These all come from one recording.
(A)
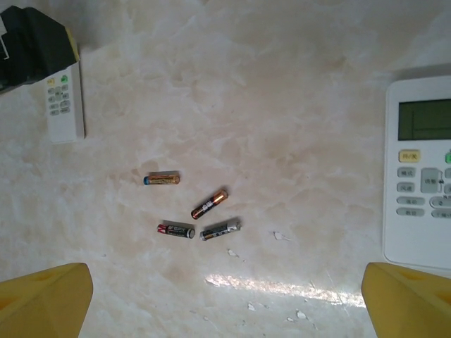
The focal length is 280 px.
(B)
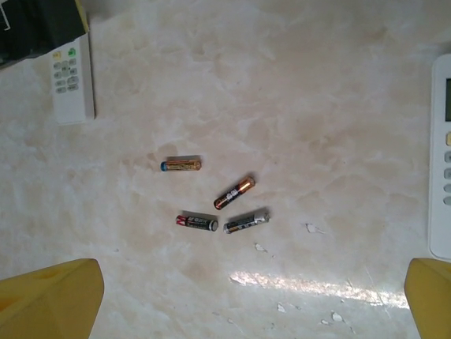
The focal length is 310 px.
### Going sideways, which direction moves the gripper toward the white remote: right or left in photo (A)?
left

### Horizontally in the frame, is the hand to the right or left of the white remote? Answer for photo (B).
right

